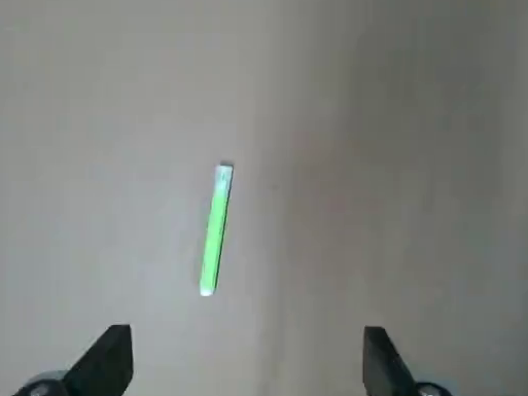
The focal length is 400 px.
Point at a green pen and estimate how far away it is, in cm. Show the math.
Position in the image: (224, 169)
Endpoints: (206, 295), (225, 163)
Span in the image = √((225 − 206)² + (295 − 163)²) = 133 px
Physical span ≈ 13.5 cm
Depth = focal length × physical span / span in the image = 400 × 13.5 / 133 = 40.6 cm
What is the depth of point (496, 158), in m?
0.391
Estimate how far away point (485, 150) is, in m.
0.390
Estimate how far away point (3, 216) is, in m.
0.397
